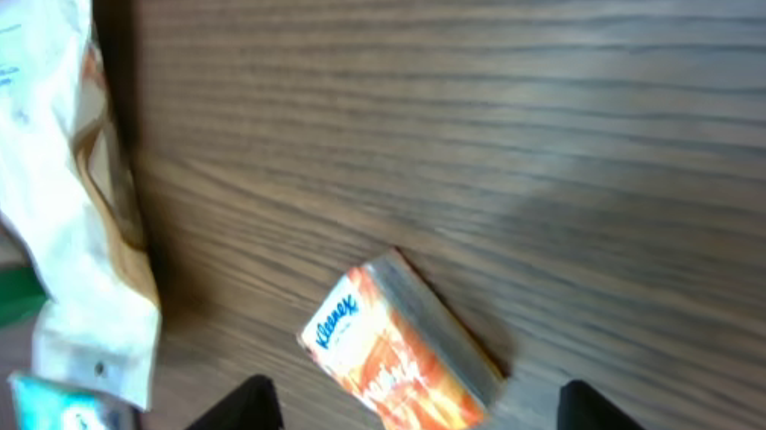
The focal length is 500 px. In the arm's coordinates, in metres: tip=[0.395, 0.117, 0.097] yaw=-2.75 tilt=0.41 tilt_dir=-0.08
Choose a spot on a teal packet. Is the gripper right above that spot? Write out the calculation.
Teal packet: pixel (78, 423)
Going straight down, the gripper lands at: (527, 254)
Offset right in the picture ≈ -0.251 m
Offset up in the picture ≈ -0.128 m
Picture right, in the arm's axes = (cos(yaw), sin(yaw)) = (cos(-2.75), sin(-2.75)) = (-0.924, -0.382)
Picture up, in the arm's axes = (-sin(yaw), cos(yaw)) = (0.382, -0.924)
Move = offset right × picture right + offset up × picture up = -0.251 × (-0.924, -0.382) + (-0.128) × (0.382, -0.924) = (0.183, 0.214) m
New position = tip + move = (0.395, 0.117) + (0.183, 0.214) = (0.578, 0.331) m
Distance to move = √(0.183² + 0.214²) = 0.282 m
Lined up (within 0.02 m)? 0.282 ≥ 0.02, so no
